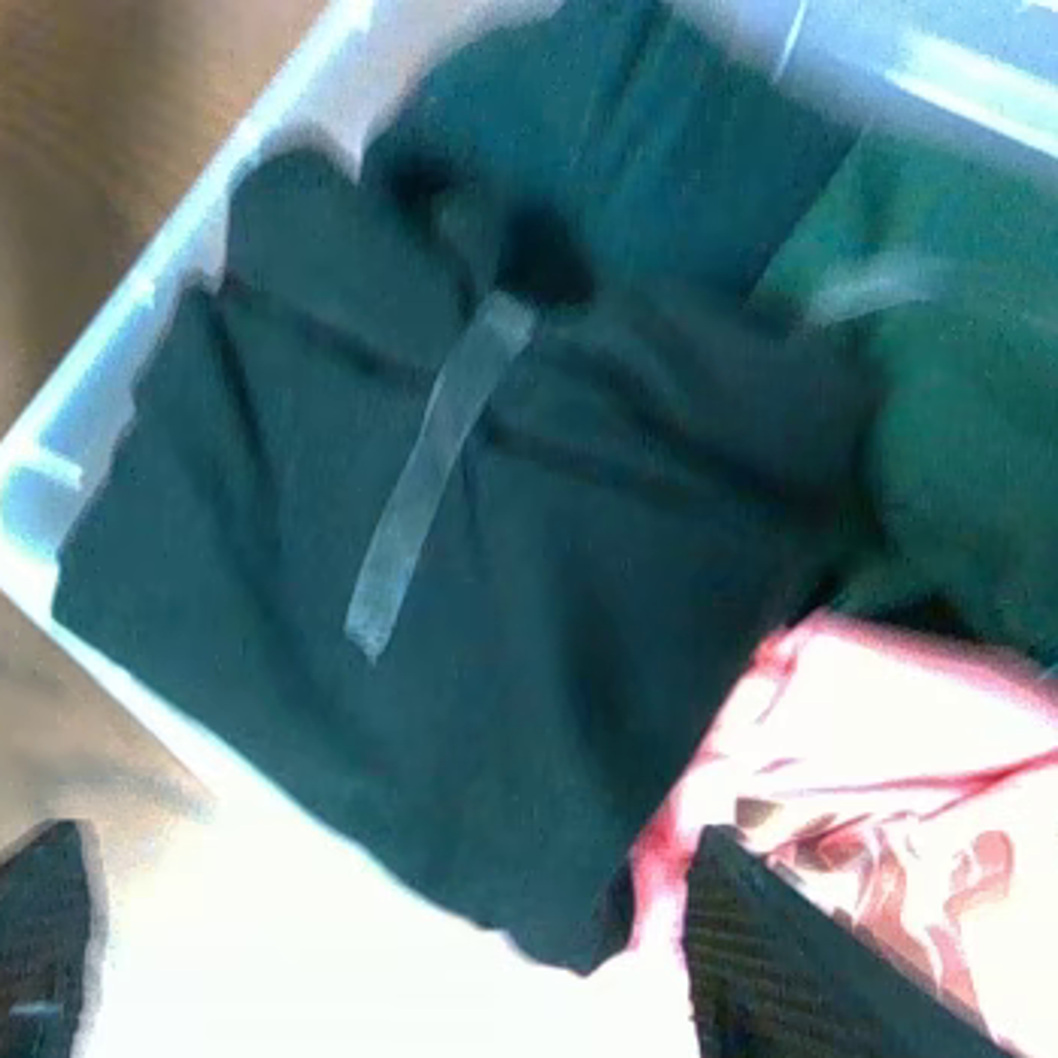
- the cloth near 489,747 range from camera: 21.9 cm.
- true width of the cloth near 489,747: 16.2 cm.
